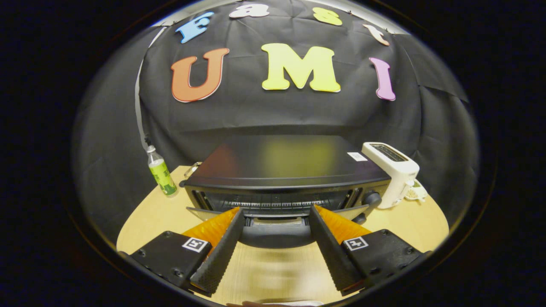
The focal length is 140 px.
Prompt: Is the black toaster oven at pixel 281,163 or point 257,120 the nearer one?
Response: black toaster oven at pixel 281,163

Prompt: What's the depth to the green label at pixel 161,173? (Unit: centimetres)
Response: 32.8

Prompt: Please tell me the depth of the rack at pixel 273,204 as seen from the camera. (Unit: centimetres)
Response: 31.8

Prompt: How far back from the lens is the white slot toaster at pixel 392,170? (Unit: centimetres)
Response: 24.6

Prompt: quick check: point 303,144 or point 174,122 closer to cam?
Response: point 303,144

